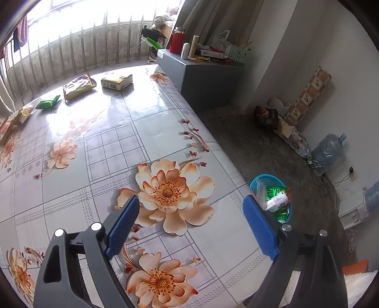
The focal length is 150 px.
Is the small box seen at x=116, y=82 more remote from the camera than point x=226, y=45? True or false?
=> False.
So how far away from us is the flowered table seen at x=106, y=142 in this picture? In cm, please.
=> Looks like 21.7 centimetres.
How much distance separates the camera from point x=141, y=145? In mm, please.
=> About 228 millimetres.
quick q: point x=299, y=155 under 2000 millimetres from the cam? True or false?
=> True.
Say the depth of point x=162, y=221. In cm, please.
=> 17.1 centimetres.
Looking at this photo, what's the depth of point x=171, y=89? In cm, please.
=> Around 34.2 centimetres.
